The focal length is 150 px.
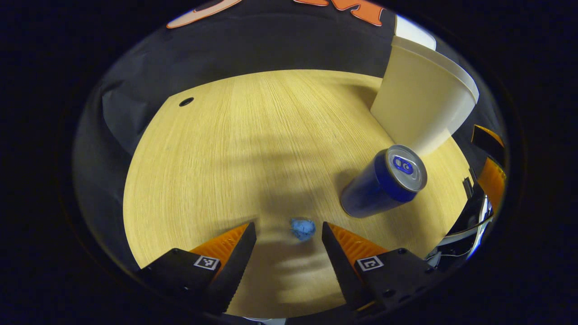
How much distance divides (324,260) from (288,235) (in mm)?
57

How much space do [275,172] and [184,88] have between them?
0.43 m

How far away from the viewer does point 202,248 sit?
79 mm

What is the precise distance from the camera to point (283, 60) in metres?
0.32

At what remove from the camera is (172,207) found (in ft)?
0.51

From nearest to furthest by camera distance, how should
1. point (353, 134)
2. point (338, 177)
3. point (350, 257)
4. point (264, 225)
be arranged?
point (350, 257), point (264, 225), point (338, 177), point (353, 134)

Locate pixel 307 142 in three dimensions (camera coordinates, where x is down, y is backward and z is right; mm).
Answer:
(-41, -217, 27)

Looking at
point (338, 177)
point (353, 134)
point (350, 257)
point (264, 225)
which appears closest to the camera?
point (350, 257)

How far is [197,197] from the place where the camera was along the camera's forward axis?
0.552ft

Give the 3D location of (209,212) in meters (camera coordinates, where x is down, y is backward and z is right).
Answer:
(0.068, -0.159, -0.104)

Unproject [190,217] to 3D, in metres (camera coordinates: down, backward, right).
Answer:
(0.080, -0.153, -0.136)

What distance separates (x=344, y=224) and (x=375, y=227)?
0.163 feet

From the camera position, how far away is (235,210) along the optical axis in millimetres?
163

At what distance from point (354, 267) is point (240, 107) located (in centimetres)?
32.1

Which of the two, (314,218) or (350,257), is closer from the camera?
(350,257)

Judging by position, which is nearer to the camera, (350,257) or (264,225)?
(350,257)

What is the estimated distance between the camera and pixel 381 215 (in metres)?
0.16

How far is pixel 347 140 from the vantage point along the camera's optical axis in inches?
8.81

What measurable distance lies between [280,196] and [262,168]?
50 millimetres

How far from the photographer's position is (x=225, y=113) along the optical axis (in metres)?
0.25

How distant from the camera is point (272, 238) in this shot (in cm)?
14.6

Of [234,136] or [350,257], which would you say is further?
[234,136]

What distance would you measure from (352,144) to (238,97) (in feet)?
0.89
